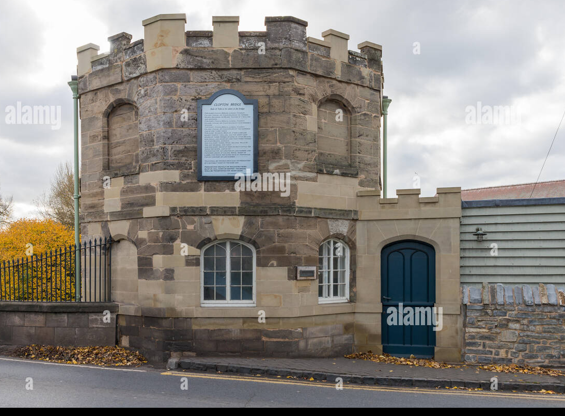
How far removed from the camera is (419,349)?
431 inches

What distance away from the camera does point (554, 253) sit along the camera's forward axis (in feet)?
35.8

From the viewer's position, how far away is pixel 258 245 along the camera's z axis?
10.2 meters

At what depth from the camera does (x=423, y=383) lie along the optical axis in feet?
28.3

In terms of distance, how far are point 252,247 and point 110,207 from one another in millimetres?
3527

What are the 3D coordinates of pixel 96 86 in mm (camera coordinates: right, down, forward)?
(-4346, -2828, 11466)

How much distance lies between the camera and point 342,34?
1122 cm

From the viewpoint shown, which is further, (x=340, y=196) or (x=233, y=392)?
(x=340, y=196)

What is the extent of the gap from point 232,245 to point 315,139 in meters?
2.89

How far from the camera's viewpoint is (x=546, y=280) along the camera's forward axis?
11.0 meters

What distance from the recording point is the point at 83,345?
10723 millimetres

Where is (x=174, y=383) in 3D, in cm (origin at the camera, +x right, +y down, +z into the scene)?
(-181, 295, 833)

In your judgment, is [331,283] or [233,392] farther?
[331,283]

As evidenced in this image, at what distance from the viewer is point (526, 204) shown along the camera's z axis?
11036 mm

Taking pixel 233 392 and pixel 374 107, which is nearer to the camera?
pixel 233 392

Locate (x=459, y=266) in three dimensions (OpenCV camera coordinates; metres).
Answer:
(3.80, 1.26, 10.89)

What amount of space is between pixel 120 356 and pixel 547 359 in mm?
8385

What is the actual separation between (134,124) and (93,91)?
1.52 metres

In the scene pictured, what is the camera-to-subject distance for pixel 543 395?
8136 mm

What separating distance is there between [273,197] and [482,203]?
4.68 metres

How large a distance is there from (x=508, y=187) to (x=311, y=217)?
29.0 meters
